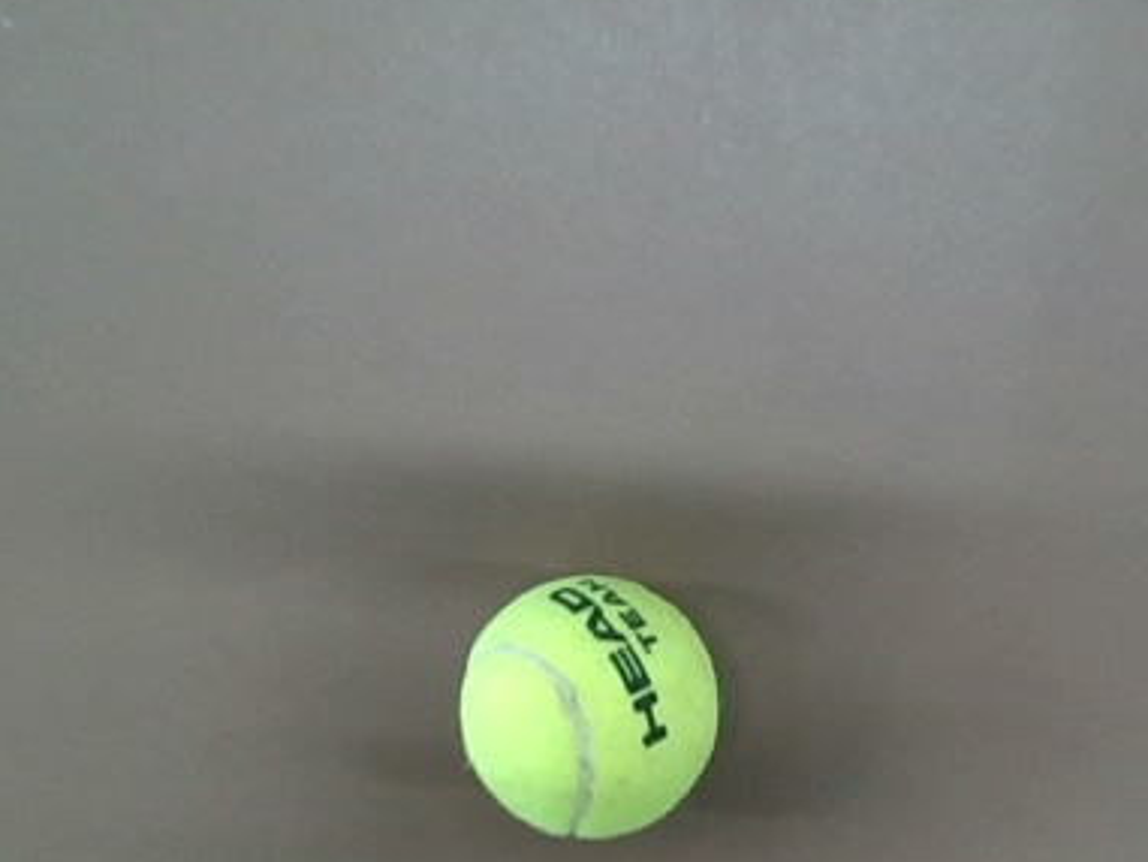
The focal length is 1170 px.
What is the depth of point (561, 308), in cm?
31.0
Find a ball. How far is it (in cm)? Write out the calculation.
Position in the image: (589, 703)
Edges: (589, 577), (589, 839)
Span in the image = 839 - 577 = 262 px
Physical span ~ 6.6 cm
Distance from the camera = focal length * physical span / span in the image = 1170 * 6.6 / 262 = 29.5 cm
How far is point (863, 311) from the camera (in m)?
0.311
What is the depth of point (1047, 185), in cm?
30.3
